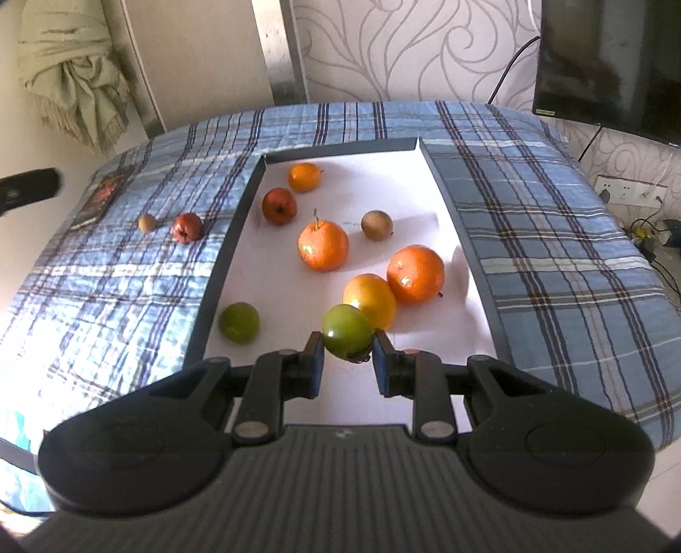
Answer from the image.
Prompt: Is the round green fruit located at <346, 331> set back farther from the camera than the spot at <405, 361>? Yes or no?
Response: yes

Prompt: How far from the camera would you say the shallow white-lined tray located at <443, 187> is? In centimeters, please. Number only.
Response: 26.0

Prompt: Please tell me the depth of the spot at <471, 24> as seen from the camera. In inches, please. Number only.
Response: 17.7

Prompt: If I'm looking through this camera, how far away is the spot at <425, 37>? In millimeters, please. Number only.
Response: 489

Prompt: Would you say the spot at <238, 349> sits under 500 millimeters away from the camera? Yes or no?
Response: yes

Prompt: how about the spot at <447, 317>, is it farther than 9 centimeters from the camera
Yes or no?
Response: yes

